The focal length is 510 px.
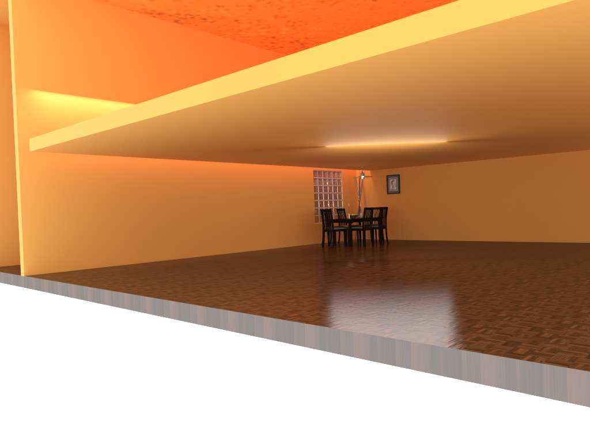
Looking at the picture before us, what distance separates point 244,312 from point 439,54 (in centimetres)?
234

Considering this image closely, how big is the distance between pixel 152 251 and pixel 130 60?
320 cm

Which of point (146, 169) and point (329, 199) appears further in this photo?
point (329, 199)

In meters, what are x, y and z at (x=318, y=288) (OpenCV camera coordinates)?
(0.24, 0.67, 5.17)

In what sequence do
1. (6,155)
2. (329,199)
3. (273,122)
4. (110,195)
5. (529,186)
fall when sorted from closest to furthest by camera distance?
(273,122) → (110,195) → (6,155) → (529,186) → (329,199)

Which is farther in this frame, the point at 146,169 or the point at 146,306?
the point at 146,169

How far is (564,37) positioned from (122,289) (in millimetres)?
4692

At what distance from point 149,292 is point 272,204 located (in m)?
5.77

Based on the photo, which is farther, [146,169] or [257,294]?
[146,169]

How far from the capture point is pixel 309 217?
38.4 ft

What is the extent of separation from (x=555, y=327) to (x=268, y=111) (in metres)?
2.94

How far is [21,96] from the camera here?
23.7 ft

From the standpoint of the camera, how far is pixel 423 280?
5433 millimetres

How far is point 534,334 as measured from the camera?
3.07 m

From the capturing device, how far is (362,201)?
509 inches

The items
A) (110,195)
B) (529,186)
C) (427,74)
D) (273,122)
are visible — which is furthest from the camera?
(529,186)

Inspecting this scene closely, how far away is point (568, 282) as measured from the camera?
195 inches

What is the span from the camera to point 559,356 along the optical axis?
261 centimetres

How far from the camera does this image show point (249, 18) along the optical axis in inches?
354

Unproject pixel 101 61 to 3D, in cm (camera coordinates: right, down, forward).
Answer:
(-306, -253, 810)

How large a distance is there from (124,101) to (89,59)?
801mm

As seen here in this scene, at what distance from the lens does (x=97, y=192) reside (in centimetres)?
803

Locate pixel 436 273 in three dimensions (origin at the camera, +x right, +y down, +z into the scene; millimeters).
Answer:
(1661, 605, 5999)
